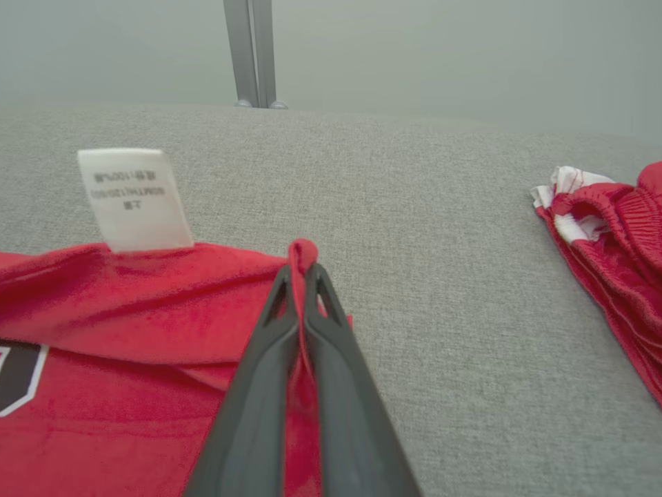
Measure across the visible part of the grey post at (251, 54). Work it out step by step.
Actual size ≈ 7.8 cm
Opposite edges: (231, 57), (274, 51)
Size in pixels = √((274 − 231)² + (57 − 51)²) = 43 px
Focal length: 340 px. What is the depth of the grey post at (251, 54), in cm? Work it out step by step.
Depth = focal length × actual size / size in pixels = 340 × 7.8 / 43 = 61.7 cm
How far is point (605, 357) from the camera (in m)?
0.159
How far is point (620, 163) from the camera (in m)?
0.281
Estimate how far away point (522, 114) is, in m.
0.569
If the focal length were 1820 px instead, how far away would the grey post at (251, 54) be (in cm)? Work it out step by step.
Depth = focal length × actual size / size in pixels = 1820 × 7.8 / 43 = 330.1 cm
